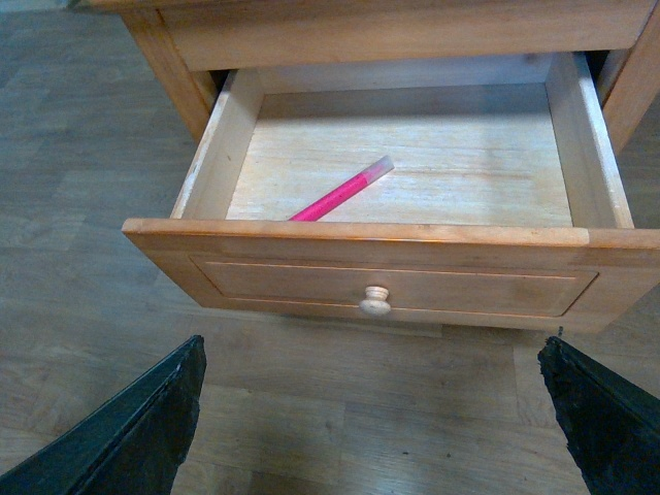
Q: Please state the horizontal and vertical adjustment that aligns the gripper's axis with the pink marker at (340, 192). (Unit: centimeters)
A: Right 0.1 centimeters and down 8.1 centimeters
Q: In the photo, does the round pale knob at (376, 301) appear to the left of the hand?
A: No
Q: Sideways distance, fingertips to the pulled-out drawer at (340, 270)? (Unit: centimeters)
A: Left 0.1 centimeters
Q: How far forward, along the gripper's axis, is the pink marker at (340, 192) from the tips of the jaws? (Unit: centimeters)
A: 30.2 centimeters
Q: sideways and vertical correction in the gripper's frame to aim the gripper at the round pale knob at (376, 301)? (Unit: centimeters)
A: Right 2.6 centimeters and down 11.6 centimeters
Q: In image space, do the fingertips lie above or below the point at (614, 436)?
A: Above
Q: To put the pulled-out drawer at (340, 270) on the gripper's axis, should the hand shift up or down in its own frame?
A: Down
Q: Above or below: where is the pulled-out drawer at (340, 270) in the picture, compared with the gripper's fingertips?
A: Above
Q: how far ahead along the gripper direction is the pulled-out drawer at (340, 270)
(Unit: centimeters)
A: 17.9 centimeters
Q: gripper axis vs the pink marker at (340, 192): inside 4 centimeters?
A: No
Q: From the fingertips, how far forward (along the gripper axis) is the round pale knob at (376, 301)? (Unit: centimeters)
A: 17.2 centimeters
